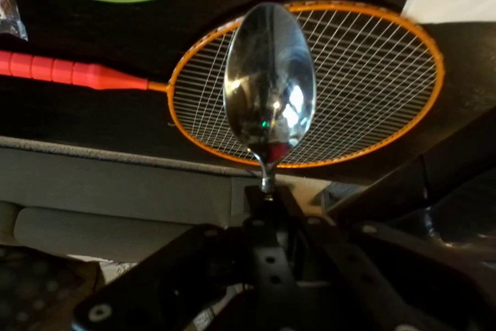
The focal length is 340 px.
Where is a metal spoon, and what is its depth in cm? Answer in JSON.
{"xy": [269, 78], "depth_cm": 14.9}
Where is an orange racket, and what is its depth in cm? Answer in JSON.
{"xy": [377, 58], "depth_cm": 30.9}
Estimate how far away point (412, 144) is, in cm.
45.6
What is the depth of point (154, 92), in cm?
39.2
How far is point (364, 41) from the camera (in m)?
0.292
